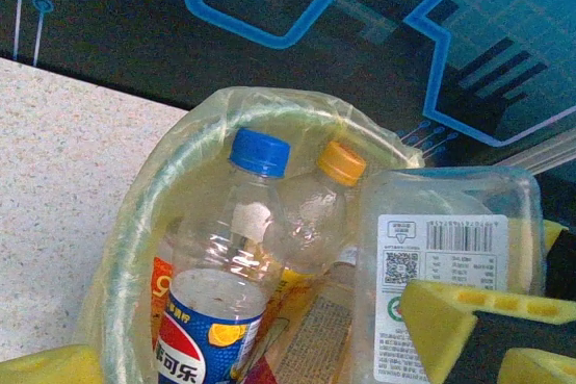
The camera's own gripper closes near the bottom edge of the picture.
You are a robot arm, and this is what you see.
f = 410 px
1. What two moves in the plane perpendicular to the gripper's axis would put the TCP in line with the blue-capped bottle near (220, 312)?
It's 1.7 inches to the left and 2.8 inches down.
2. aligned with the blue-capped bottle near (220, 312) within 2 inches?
Nope.
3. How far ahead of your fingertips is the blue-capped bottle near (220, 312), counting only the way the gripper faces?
Around 4.1 inches to go.
